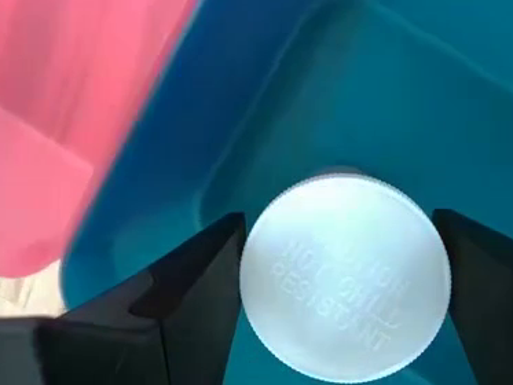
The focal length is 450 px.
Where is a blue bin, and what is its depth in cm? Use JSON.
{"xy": [512, 81], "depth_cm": 15.1}
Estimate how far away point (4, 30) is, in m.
0.170
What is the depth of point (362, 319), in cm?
8.9
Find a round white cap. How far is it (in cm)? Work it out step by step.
Position in the image: (347, 279)
Edges: (270, 204), (419, 354)
Size in the image = √((419 - 270)² + (354 - 204)²) = 211 px
Physical size ≈ 4.2 cm
Distance from the camera = focal length × physical size / size in the image = 450 × 4.2 / 211 = 9.0 cm
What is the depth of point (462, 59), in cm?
15.4
